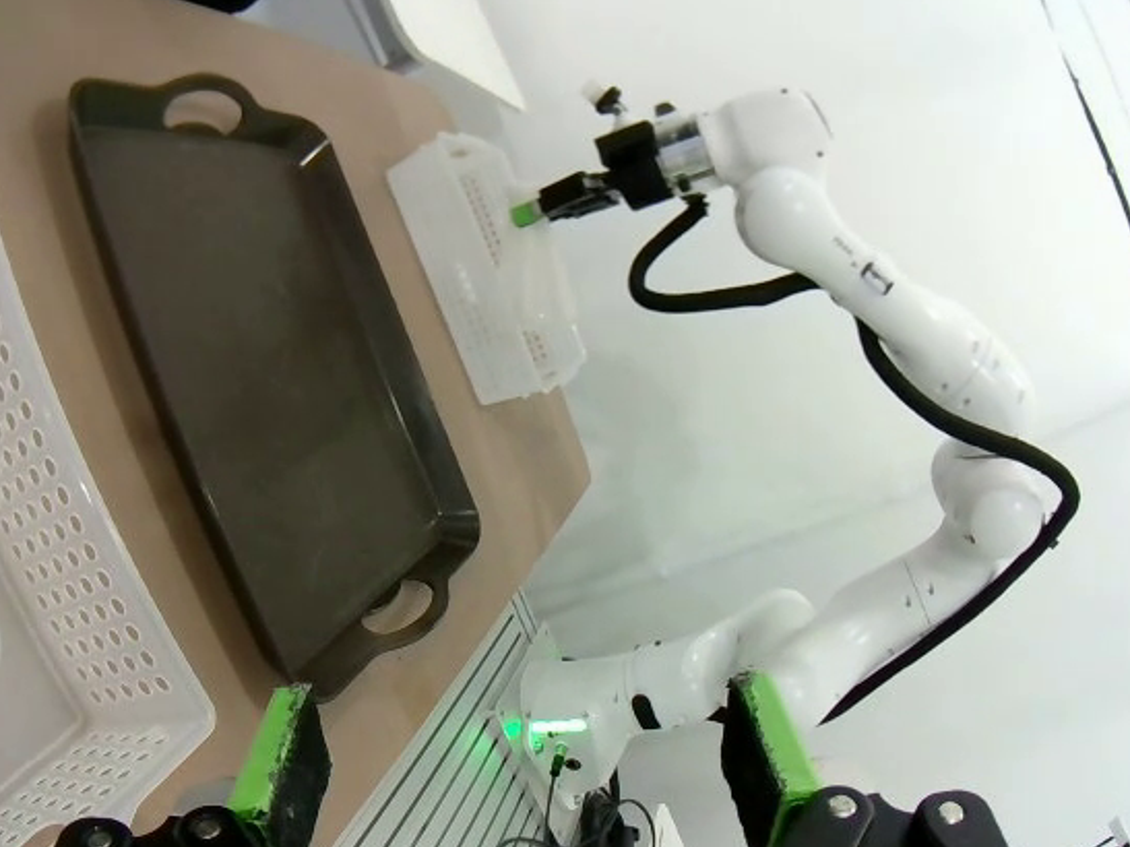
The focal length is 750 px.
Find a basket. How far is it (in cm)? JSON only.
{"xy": [488, 323], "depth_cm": 74.5}
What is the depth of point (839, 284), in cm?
64.1
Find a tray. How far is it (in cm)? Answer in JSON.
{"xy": [300, 420], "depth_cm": 49.6}
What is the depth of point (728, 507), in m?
1.754
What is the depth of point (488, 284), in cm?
72.7
